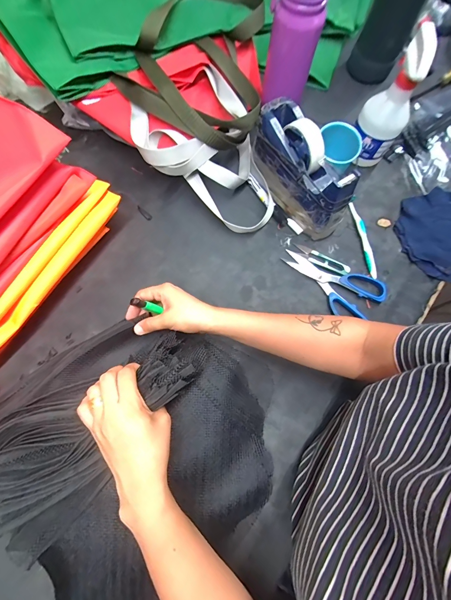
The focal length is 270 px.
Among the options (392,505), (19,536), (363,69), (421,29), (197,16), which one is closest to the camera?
(392,505)

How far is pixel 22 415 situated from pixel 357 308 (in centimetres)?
49.0

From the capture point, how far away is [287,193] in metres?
0.467

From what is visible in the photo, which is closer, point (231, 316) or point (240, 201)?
point (231, 316)

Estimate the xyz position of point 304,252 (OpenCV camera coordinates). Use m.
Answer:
(0.138, -0.083, 0.482)

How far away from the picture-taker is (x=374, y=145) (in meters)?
0.492

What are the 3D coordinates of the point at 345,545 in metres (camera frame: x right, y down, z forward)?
(0.092, 0.188, 0.211)

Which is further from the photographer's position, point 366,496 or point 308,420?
point 308,420

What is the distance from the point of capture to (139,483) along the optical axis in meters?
0.265

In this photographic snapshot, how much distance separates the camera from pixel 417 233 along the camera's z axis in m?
0.489

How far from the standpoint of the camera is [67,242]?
1.367 ft

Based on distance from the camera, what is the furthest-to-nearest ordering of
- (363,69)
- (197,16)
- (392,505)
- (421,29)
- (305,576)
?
(363,69), (197,16), (421,29), (305,576), (392,505)

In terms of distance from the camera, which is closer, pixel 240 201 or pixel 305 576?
pixel 305 576

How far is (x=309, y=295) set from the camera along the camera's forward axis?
457 millimetres

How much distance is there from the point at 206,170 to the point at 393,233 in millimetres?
353

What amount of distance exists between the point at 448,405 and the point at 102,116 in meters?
0.596

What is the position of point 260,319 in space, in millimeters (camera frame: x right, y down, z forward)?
(46, 26, 362)

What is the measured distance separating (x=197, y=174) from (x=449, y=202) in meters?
0.463

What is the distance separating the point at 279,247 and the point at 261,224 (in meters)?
0.050

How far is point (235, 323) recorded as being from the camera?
364 millimetres

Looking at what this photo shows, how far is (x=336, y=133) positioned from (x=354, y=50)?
1.002 ft

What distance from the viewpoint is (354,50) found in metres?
0.600

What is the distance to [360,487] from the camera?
0.760ft
